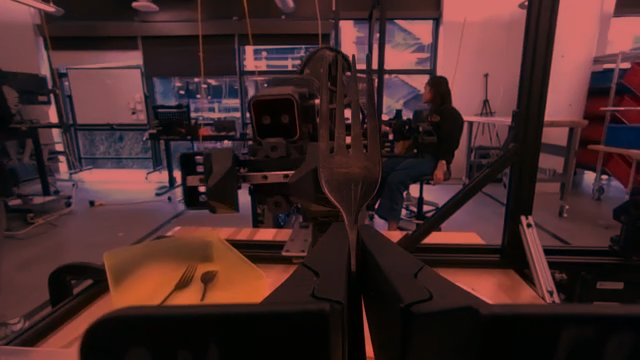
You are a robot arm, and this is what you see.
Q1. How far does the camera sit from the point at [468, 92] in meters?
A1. 4.60 meters.

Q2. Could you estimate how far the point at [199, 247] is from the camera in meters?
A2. 0.64 meters.

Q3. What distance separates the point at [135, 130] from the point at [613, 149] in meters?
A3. 5.83 meters.

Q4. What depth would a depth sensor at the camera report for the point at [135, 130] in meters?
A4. 4.61 meters.

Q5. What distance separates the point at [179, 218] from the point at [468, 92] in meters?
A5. 4.12 meters.

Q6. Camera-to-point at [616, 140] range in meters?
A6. 3.40 meters.

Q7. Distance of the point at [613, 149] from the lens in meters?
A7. 3.27 meters.

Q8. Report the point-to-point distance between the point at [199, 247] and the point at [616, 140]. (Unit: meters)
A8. 4.38 meters.

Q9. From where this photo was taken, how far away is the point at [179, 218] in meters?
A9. 3.26 meters.

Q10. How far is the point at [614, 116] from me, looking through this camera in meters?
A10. 3.62 meters.

